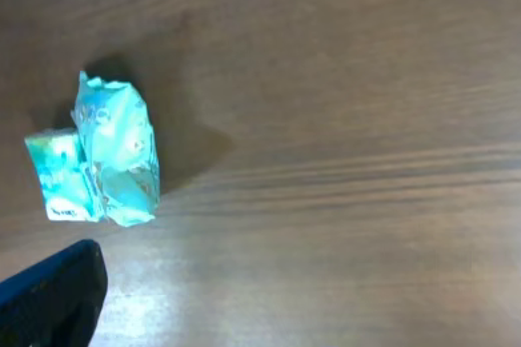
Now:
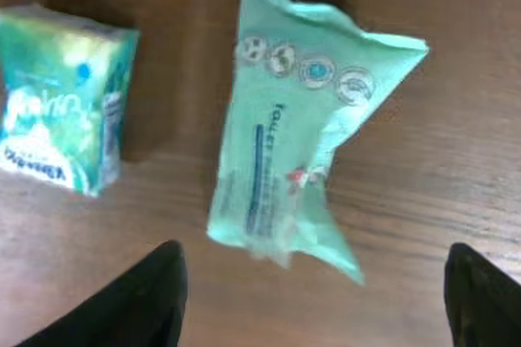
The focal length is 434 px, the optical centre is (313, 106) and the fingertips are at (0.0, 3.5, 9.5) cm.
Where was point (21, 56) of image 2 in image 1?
[39, 157]
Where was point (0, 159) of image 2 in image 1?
[51, 214]
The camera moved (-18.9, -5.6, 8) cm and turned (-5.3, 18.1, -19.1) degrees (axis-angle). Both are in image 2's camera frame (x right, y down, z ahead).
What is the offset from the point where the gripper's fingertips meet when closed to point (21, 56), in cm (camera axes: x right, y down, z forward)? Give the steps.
In image 1: (39, 157)
Lens distortion: small
With the camera's turn undone = (39, 157) rotated by (5.3, -18.1, 19.1) degrees = (-205, -24)
Shift in x = -205 - 21 = -226 px
Pixels from centre = -205 - 313 = -518 px
Depth = (focal length * move right - pixels from centre * move ahead) / shift = (434 * (-18.9) - (-518) * 8) / (-226) = (-8202.6 - (-4144)) / (-226) = -4058.6 / (-226) = 18.0 cm
Right of the camera = (x - centre x) * depth / focal length = (21 - 313) * 18.0 / 434 = -12.1 cm
Down from the camera = (y - centre y) * depth / focal length = (56 - 106) * 18.0 / 434 = -2.1 cm
Offset = (right, down, depth) - fingertips = (-12.1, -2.1, 18.0) - (0.0, 3.5, 9.5) = (-12.1, -5.6, 8.5) cm
If I closed now, would that point be between the fingertips? no
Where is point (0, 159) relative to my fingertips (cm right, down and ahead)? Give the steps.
In image 1: (51, 214)
Lens distortion: small
With the camera's turn undone = (51, 214) rotated by (5.3, -18.1, 19.1) degrees = (-207, 54)
Shift in x = -207 - 0 = -207 px
Pixels from centre = -207 - 313 = -520 px
Depth = (focal length * move right - pixels from centre * move ahead) / shift = (434 * (-18.9) - (-520) * 8) / (-207) = (-8202.6 - (-4160)) / (-207) = -4042.6 / (-207) = 19.5 cm
Right of the camera = (x - centre x) * depth / focal length = (0 - 313) * 19.5 / 434 = -14.1 cm
Down from the camera = (y - centre y) * depth / focal length = (159 - 106) * 19.5 / 434 = 2.4 cm
Offset = (right, down, depth) - fingertips = (-14.1, 2.4, 19.5) - (0.0, 3.5, 9.5) = (-14.1, -1.1, 10.0) cm
If I closed now, would that point be between the fingertips? no
